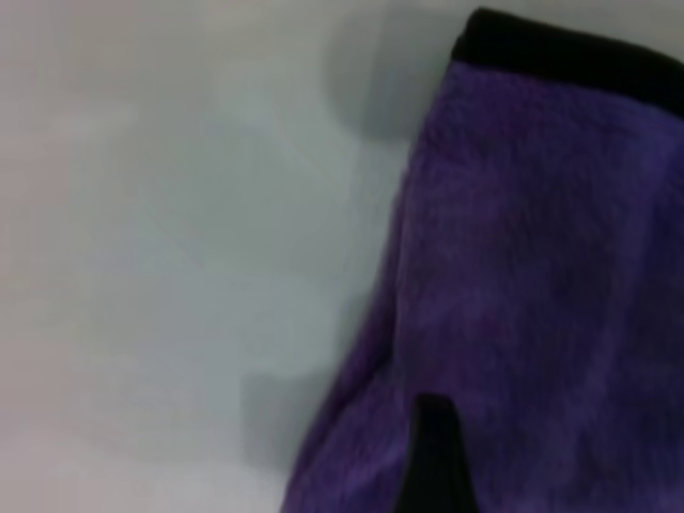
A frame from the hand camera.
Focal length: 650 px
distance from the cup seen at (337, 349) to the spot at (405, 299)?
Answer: I can't see the cup here.
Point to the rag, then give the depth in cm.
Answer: (533, 279), 14.1cm
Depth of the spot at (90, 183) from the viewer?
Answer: 14.7cm
